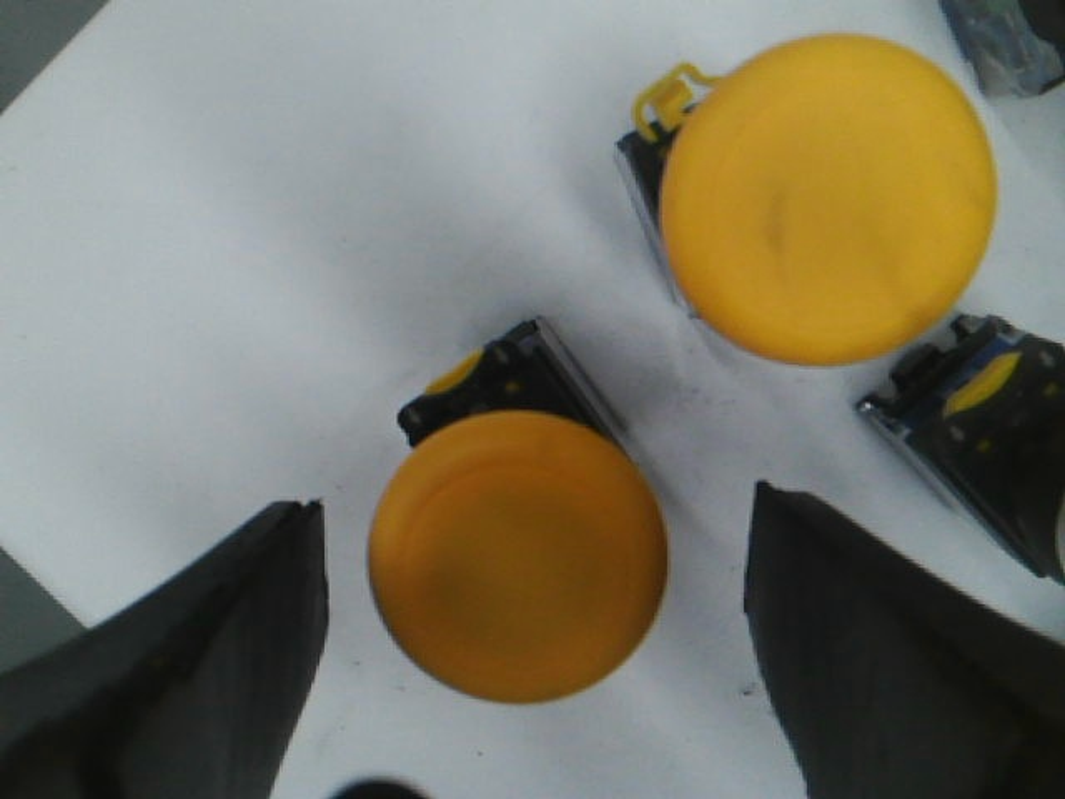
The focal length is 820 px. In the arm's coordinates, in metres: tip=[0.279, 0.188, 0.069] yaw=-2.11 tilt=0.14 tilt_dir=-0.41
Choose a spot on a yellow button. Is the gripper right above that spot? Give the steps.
Yellow button: pixel (520, 533)
Where the gripper would land: (531, 598)
Gap right in the picture ≈ -0.002 m
Gap up in the picture ≈ 0.014 m
Picture right, in the arm's axes = (cos(yaw), sin(yaw)) = (cos(-2.11), sin(-2.11)) = (-0.513, -0.858)
Picture up, in the arm's axes = (-sin(yaw), cos(yaw)) = (0.858, -0.513)
Move = gap right · picture right + gap up · picture up = -0.002 · (-0.513, -0.858) + 0.014 · (0.858, -0.513) = (0.013, -0.005) m
New position = tip + move = (0.279, 0.188) + (0.013, -0.005) = (0.292, 0.183) m
Distance to move = √(0.013² + (-0.005)²) = 0.014 m
Lined up (within 0.02 m)? 0.014 < 0.02, so yes
